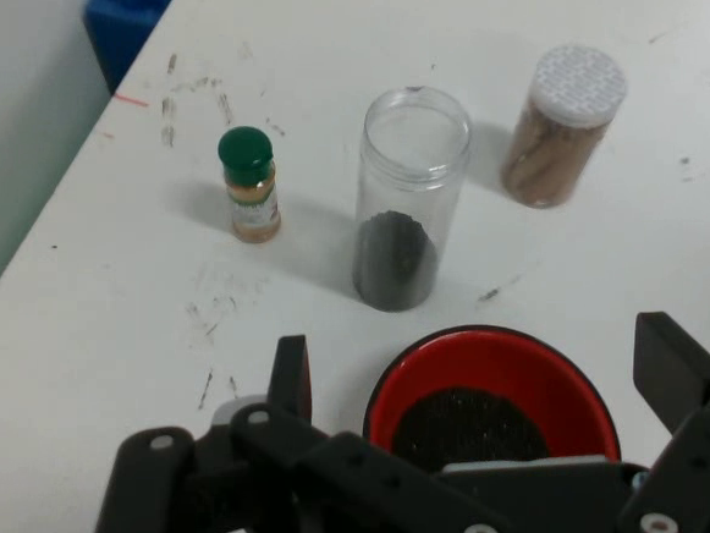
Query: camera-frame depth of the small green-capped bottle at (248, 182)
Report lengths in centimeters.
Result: About 50.9cm from the camera.
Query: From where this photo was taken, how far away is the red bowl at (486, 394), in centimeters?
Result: 50.7cm or so.
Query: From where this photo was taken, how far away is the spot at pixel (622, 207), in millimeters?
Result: Roughly 607mm from the viewpoint.
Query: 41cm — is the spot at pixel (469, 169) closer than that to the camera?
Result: No
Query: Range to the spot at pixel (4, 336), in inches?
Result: Roughly 21.0in from the viewpoint.
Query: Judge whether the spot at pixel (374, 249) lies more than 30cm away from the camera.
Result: Yes
